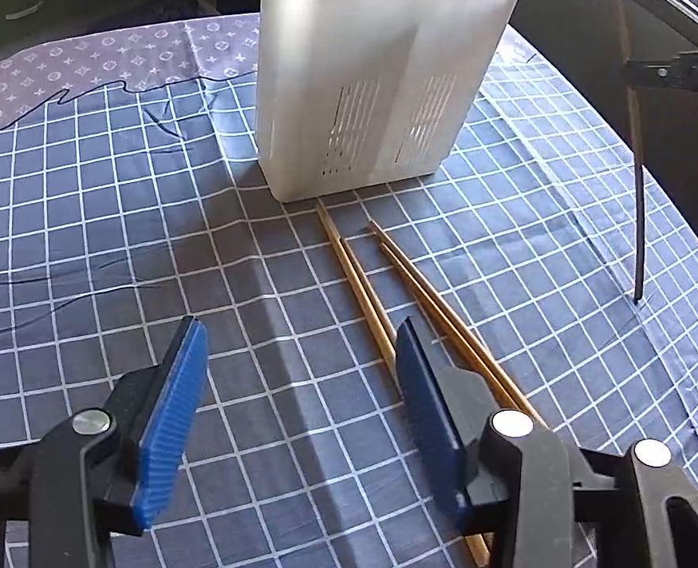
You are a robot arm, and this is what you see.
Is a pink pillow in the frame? No.
How far away from the viewer does the table near (112, 245) sit? 27.7 centimeters.
I want to know how far the white utensil holder near (376, 69) is from the camera. 24.2 centimeters.
